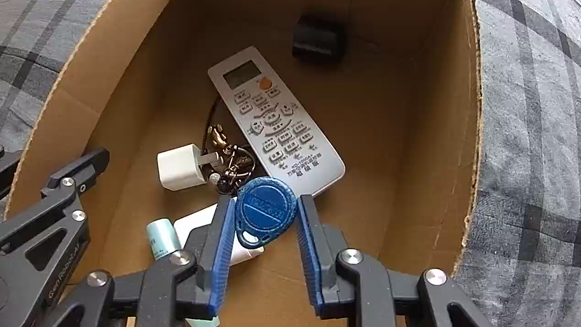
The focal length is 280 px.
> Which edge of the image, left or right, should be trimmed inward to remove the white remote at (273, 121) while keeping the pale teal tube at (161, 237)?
Right
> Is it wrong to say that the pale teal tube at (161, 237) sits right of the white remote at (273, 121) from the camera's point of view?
Yes
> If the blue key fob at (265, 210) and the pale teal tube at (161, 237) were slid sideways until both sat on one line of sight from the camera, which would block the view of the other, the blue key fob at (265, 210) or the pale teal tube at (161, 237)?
The blue key fob
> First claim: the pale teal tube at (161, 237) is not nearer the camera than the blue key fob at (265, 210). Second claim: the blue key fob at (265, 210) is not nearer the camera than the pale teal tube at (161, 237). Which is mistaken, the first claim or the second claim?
The second claim
